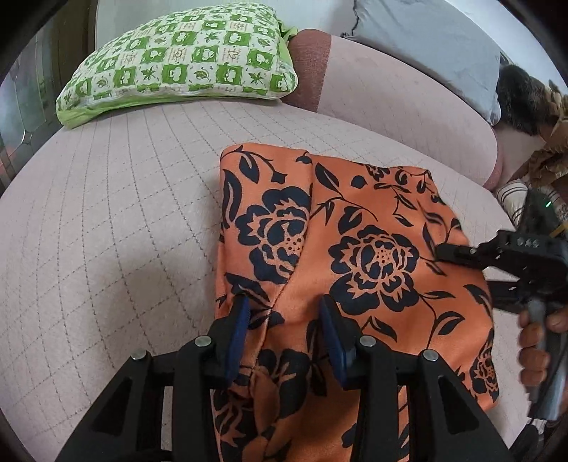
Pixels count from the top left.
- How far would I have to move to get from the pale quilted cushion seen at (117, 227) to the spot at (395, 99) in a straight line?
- 586 millimetres.
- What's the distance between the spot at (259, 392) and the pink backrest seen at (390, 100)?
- 579 millimetres.
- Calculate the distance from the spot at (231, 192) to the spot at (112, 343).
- 143 millimetres.
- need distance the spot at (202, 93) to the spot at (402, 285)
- 407 millimetres.
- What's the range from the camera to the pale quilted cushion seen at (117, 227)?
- 167 millimetres.
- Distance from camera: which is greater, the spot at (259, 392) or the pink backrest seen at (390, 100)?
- The pink backrest seen at (390, 100).
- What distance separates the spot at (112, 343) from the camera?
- 110 millimetres.
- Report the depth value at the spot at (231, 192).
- 142 millimetres.
